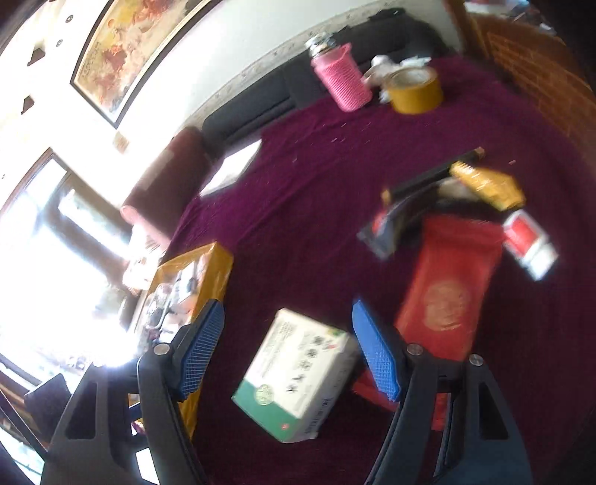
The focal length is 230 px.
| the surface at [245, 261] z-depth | 34.2 cm. |
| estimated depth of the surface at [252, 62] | 124.0 cm. |
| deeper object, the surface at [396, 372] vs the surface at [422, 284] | The surface at [422, 284]. |
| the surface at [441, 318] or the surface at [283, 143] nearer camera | The surface at [441, 318]. |
